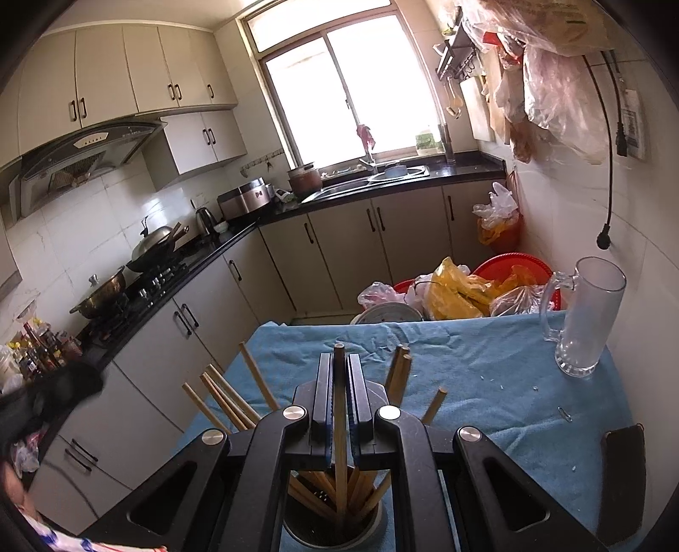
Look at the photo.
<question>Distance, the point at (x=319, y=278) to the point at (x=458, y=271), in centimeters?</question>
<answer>105.0 cm</answer>
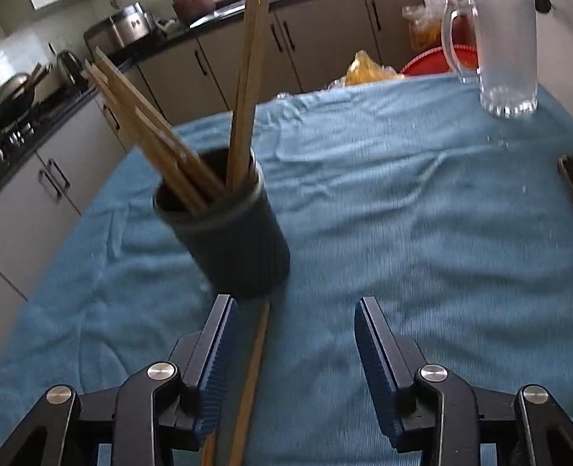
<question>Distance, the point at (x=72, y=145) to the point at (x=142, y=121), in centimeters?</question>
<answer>113.2 cm</answer>
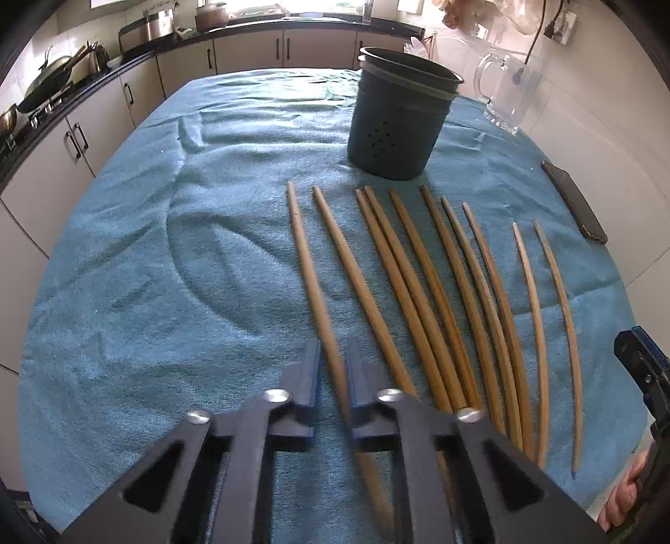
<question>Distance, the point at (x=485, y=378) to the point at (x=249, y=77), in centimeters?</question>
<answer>53.1 cm</answer>
